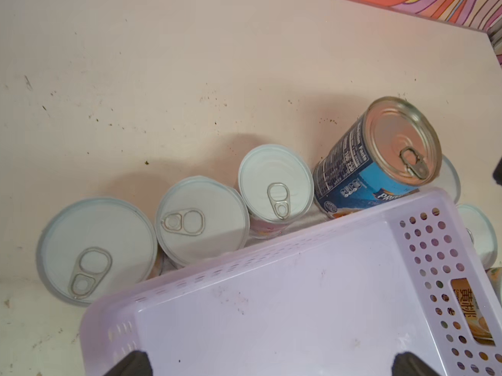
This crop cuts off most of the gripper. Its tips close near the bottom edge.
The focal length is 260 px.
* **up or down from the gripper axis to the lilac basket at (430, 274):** down
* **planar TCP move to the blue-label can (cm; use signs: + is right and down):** [8.9, -2.6]
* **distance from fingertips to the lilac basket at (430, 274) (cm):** 28.2
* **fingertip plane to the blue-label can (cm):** 15.8
